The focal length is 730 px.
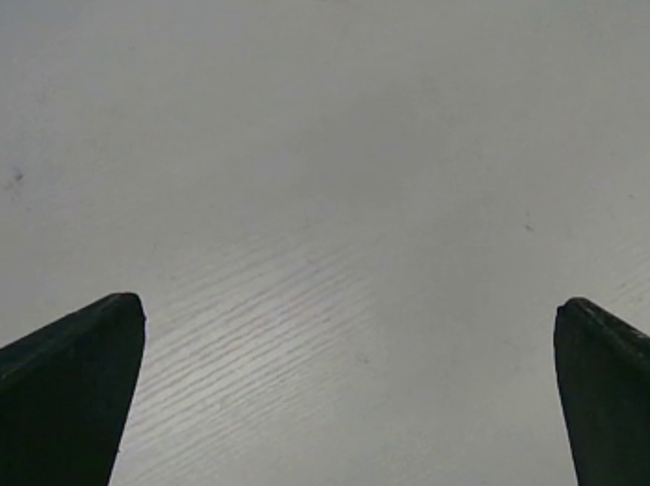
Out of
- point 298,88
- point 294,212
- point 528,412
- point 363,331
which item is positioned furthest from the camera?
point 298,88

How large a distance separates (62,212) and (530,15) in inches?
10.49

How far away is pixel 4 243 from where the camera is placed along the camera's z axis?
1.224 ft

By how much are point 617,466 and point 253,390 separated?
240 mm

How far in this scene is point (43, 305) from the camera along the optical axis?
35.9 centimetres

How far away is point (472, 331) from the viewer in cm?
32.9

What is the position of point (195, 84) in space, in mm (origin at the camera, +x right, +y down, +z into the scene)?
(-69, -85, 393)

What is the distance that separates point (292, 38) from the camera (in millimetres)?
396

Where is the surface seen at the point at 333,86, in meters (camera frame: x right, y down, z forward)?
(0.005, -0.083, 0.382)

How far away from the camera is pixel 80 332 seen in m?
0.12

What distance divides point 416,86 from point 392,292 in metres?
0.11

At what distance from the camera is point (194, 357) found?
0.34 metres

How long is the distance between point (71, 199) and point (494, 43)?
23.5cm

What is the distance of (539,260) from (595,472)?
0.746ft

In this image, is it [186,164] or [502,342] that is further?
[186,164]

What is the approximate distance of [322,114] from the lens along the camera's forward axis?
1.237 feet

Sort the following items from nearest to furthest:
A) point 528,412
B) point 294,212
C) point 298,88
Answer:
point 528,412, point 294,212, point 298,88

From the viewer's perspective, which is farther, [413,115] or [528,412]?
[413,115]

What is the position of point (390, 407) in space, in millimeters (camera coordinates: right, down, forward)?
(30, 73, 322)

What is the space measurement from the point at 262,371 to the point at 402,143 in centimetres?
13.2

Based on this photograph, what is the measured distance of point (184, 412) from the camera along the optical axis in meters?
0.33

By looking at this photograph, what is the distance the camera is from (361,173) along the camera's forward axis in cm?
36.3
